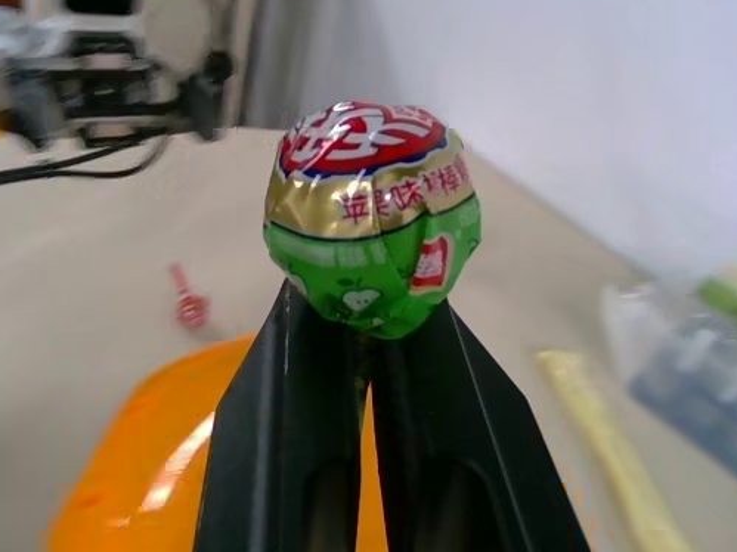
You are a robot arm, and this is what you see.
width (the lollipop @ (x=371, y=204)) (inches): 1
